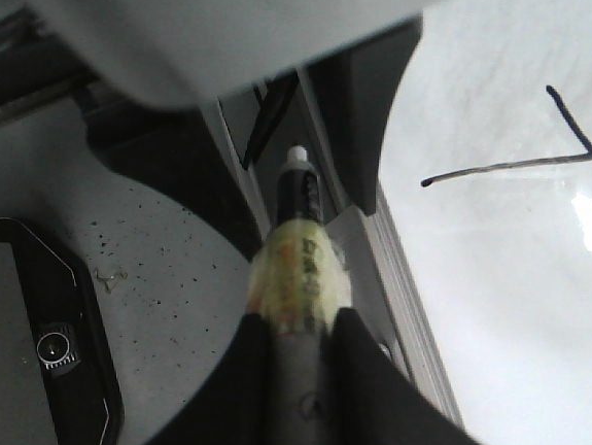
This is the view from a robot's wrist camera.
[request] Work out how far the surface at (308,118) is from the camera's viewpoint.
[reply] 47.2 cm.
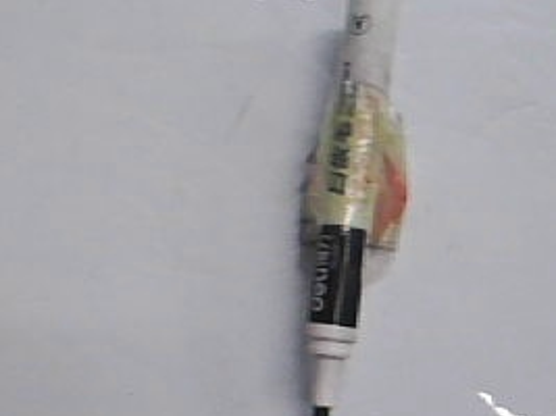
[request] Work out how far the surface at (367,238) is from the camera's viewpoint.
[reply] 28.7 cm.
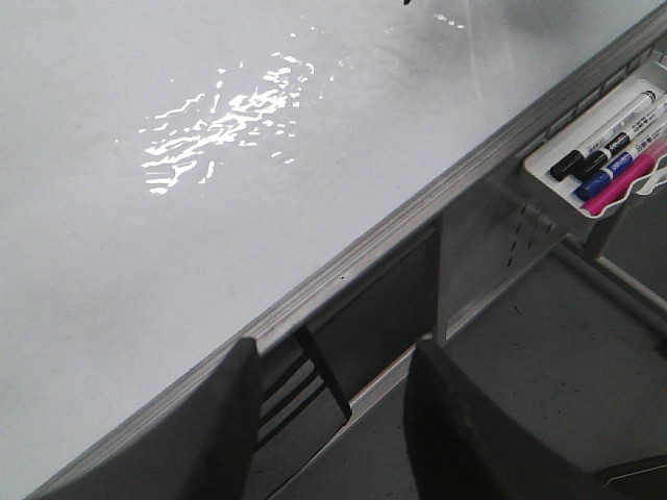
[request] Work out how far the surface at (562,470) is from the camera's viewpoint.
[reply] 6.9 cm.
